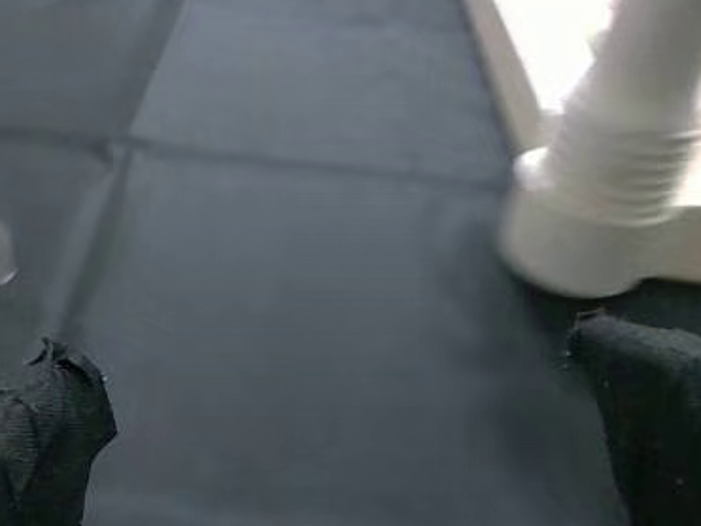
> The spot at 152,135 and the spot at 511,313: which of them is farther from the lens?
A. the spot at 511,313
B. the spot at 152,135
B
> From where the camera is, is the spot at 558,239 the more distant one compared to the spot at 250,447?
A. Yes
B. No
A
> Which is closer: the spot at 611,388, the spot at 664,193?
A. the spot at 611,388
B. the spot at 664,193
A
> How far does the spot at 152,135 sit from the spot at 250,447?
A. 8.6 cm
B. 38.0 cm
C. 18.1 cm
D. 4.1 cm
C
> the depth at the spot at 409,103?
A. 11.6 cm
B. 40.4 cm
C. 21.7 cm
B
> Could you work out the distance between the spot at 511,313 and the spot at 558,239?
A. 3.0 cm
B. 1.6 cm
A
